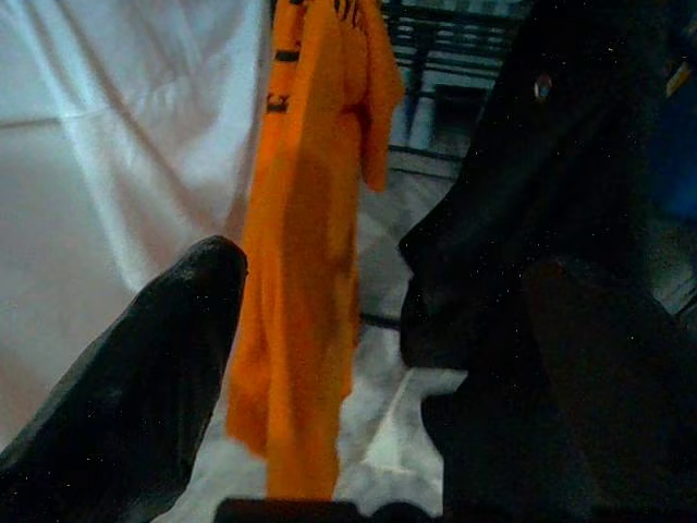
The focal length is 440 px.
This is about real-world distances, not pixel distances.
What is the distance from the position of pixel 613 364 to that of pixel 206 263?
0.243ft

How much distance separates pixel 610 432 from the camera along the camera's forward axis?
0.237ft

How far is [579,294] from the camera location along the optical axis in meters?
0.083

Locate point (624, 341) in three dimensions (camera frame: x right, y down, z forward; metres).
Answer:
(0.044, 0.014, 0.071)

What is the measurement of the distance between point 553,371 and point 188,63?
333 mm

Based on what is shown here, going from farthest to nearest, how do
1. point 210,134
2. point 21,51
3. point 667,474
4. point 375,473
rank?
point 375,473, point 210,134, point 21,51, point 667,474

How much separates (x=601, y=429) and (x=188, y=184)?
13.99 inches

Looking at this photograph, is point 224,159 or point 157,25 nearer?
point 157,25

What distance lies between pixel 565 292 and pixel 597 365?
16 mm

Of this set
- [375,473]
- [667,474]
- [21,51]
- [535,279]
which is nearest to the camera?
[667,474]

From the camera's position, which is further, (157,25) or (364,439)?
(364,439)

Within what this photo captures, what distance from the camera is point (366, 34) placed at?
0.879 feet

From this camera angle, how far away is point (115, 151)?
33.4cm

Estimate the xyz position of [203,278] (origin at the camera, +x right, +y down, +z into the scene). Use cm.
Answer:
(-2.7, 0.4, 8.0)

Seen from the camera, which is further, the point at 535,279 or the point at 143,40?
the point at 143,40

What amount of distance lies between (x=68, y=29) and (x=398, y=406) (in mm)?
724

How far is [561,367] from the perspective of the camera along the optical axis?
3.44 inches

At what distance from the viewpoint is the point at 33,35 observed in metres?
0.280

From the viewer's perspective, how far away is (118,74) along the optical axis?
0.997 feet

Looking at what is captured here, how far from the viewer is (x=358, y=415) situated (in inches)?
31.14

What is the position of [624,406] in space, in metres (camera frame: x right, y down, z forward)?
(0.043, 0.024, 0.069)

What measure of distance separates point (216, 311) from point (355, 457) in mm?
736

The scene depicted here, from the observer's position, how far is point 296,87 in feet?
0.697
